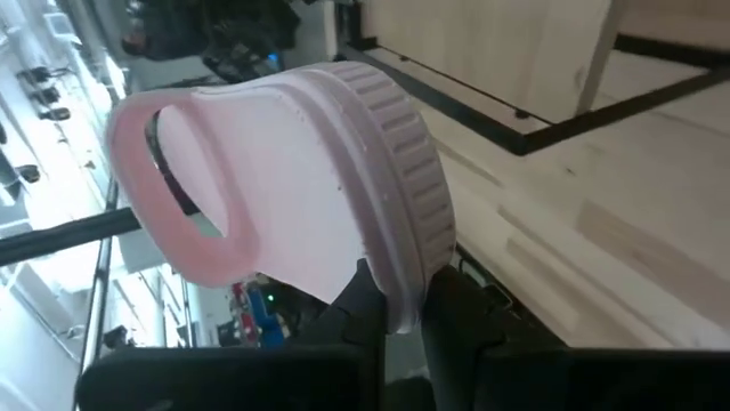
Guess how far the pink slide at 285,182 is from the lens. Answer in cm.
15.4 centimetres
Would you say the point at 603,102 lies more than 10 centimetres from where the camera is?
yes
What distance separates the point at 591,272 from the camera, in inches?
14.2 inches
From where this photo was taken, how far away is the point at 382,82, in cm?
9.6 centimetres
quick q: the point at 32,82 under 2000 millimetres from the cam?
no
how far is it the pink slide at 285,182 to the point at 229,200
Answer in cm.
5.6 centimetres
